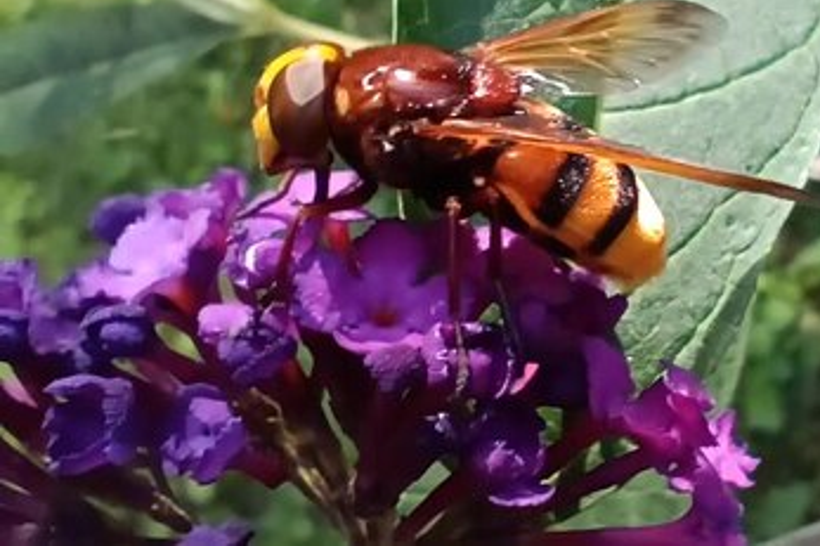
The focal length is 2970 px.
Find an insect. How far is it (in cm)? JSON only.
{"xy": [495, 128], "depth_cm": 12.4}
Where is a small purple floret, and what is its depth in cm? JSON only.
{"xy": [90, 424], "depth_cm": 11.9}
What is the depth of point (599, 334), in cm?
12.4
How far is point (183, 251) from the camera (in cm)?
12.5
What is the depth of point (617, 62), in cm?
13.2
